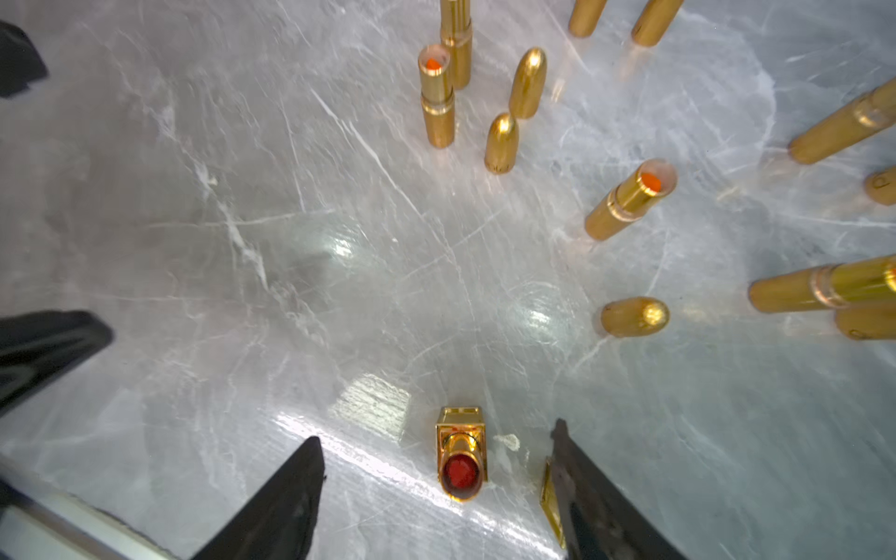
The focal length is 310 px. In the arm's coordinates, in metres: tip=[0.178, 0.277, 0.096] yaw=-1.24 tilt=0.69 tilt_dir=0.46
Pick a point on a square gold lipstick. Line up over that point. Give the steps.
Square gold lipstick: at (461, 456)
Going straight down, the gripper lands at: (455, 405)
Offset right in the picture ≈ 0.006 m
Offset up in the picture ≈ -0.008 m
Picture right, in the arm's axes = (cos(yaw), sin(yaw)) = (cos(-1.24), sin(-1.24)) = (0.325, -0.946)
Picture up, in the arm's axes = (-sin(yaw), cos(yaw)) = (0.946, 0.325)
Move = offset right × picture right + offset up × picture up = 0.006 × (0.325, -0.946) + (-0.008) × (0.946, 0.325) = (-0.006, -0.008) m
Goal = tip + move = (0.178, 0.277) + (-0.006, -0.008) = (0.172, 0.269) m
Distance to move = √((-0.006)² + (-0.008)²) = 0.010 m
Lined up already (within 0.02 m)? 0.010 < 0.02, so yes
